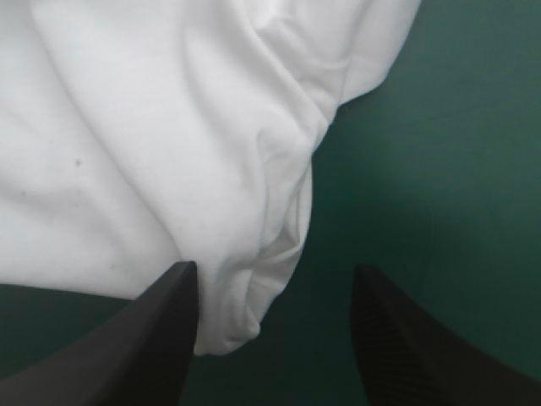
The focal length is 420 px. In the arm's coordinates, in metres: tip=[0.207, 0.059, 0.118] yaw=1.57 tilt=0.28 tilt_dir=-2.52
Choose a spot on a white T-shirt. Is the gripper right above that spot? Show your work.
White T-shirt: pixel (164, 123)
Going straight down, the gripper lands at: (284, 266)
Gap right in the image ≈ -0.038 m
Gap up in the image ≈ 0.048 m
Image right, in the arm's axes = (cos(yaw), sin(yaw)) = (cos(1.57), sin(1.57)) = (0.001, 1.000)
Image up, in the arm's axes = (-sin(yaw), cos(yaw)) = (-1.000, 0.001)
Move = gap right · image right + gap up · image up = -0.038 · (0.001, 1.000) + 0.048 · (-1.000, 0.001) = (-0.048, -0.038) m
New position = tip + move = (0.207, 0.059) + (-0.048, -0.038) = (0.159, 0.021) m
Length of the move = √((-0.048)² + (-0.038)²) = 0.061 m
Lined up (within 0.02 m)? 0.061 ≥ 0.02, so no
